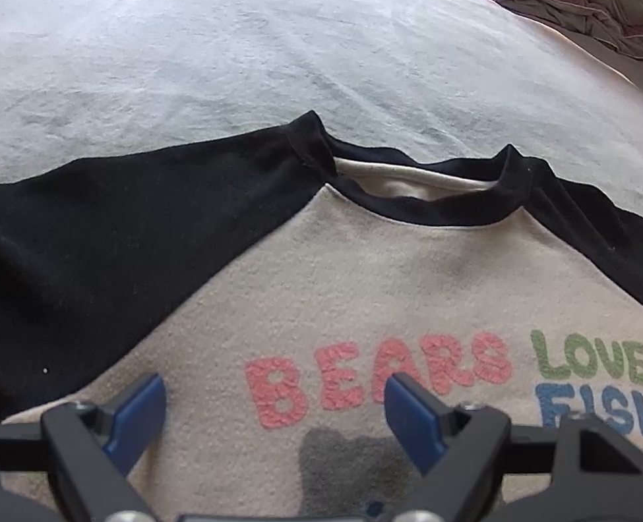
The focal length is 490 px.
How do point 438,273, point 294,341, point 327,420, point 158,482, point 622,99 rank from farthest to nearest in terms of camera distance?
point 622,99
point 438,273
point 294,341
point 327,420
point 158,482

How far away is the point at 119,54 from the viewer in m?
0.349

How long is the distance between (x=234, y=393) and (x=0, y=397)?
82 millimetres

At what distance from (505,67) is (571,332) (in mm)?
390

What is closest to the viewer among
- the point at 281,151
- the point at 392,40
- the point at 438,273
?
the point at 438,273

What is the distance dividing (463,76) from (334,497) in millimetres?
417

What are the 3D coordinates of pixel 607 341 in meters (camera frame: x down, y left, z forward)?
(0.041, -0.150, 0.224)

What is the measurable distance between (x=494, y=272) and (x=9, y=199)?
0.249m

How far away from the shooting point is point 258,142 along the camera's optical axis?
0.270 meters

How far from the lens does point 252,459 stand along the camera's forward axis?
0.152m

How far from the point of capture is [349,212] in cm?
24.8

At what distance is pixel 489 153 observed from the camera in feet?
1.125

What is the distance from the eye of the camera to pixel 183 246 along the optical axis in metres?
0.208

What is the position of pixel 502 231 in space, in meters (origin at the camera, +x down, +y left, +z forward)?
(-0.017, -0.103, 0.267)

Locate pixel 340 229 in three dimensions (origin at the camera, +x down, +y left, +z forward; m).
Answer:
(-0.015, -0.009, 0.240)

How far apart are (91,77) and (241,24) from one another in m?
0.179

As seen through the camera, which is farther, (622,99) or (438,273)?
(622,99)

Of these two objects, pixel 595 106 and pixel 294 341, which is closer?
pixel 294 341

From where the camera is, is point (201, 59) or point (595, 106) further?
point (595, 106)

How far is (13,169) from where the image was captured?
0.231 meters

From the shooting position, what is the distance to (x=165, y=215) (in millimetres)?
219

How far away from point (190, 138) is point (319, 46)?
0.691 feet

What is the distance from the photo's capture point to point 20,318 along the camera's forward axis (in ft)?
0.532
